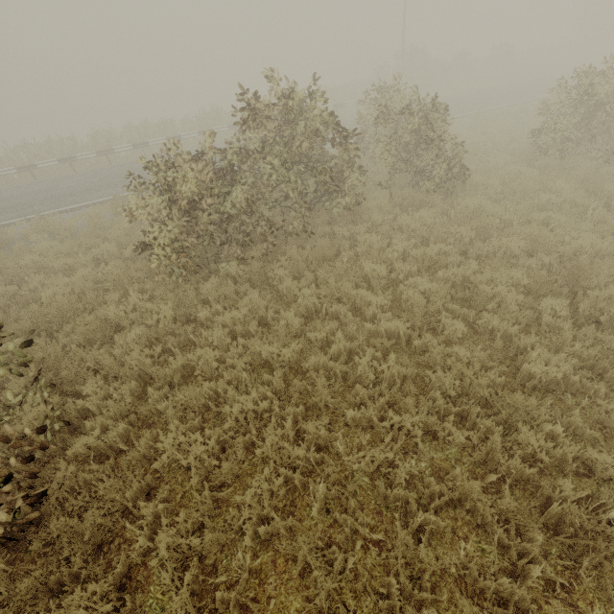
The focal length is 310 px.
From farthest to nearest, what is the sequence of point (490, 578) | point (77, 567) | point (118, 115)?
1. point (118, 115)
2. point (77, 567)
3. point (490, 578)

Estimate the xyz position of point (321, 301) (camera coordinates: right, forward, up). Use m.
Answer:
(0.31, 6.32, 0.11)

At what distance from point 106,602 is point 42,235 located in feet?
35.4

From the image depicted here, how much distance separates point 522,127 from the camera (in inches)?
581

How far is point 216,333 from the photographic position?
549cm

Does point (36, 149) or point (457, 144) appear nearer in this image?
point (457, 144)

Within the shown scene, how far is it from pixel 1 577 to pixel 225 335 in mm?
3737

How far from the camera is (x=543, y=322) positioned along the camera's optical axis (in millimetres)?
5199

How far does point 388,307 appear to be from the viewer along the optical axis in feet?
19.6

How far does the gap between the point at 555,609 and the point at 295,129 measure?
8.64 metres

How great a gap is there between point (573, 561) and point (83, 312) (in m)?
8.60

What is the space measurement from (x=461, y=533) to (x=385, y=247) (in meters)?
5.74

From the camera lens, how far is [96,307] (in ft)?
22.3

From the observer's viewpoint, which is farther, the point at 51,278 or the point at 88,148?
the point at 88,148

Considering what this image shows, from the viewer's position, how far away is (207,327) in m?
6.34

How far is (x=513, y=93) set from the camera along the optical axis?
2212 cm

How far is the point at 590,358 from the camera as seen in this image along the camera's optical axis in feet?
14.5

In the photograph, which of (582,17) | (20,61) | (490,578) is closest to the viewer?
(490,578)

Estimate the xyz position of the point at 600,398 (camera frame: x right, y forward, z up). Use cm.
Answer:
(399, 418, -125)

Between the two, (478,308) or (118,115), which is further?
(118,115)

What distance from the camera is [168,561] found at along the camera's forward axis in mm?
2977

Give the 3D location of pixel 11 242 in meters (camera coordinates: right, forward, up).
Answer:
(-10.36, 10.78, 2.27)
